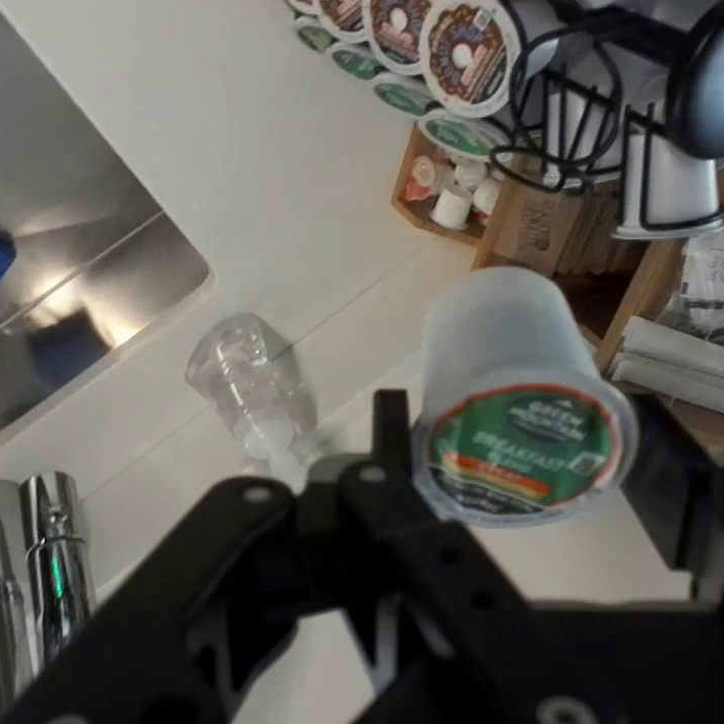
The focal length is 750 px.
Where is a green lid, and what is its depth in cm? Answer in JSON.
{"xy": [526, 449], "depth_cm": 14.7}
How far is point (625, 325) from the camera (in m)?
0.458
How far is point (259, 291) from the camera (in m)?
0.657
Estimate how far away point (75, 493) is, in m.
0.691
